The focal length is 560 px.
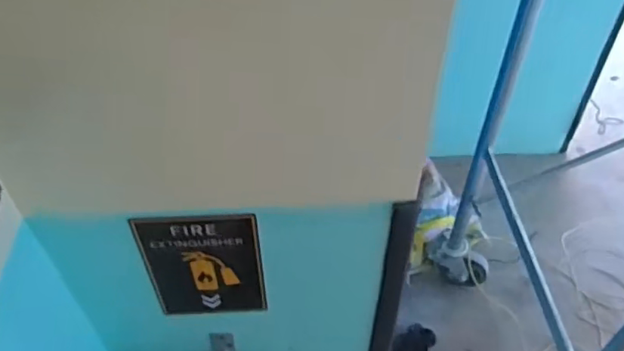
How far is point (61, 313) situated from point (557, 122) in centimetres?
180.6

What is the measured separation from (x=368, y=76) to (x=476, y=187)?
3.071ft

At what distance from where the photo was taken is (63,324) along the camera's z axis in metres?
0.641

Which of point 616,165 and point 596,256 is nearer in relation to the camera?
point 596,256

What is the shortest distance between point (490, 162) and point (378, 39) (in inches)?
33.65

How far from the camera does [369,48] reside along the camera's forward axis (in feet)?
1.823

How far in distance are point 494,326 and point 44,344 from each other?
1.283 metres

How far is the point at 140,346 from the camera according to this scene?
795 millimetres

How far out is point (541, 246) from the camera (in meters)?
1.779

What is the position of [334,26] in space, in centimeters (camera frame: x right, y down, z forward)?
(2.2, -14.6, 54.6)

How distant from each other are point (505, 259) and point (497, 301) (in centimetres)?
13.9

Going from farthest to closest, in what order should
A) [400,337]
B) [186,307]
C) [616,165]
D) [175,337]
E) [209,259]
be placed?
[616,165]
[400,337]
[175,337]
[186,307]
[209,259]

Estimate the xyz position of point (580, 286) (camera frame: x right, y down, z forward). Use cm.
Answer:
(81.2, 33.5, 168.2)

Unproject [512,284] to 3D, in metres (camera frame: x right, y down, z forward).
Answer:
(0.581, 0.314, 1.612)

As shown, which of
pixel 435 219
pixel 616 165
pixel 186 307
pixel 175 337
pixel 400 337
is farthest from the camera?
pixel 616 165

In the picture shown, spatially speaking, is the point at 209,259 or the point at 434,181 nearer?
the point at 209,259

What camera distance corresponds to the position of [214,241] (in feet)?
1.899

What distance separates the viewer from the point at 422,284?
1680 mm

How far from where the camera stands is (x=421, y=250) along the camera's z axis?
1663 millimetres

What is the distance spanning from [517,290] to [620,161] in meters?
0.718

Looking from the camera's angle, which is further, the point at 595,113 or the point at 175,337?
the point at 595,113

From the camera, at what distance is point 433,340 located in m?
1.569

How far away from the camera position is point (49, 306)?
0.611 metres
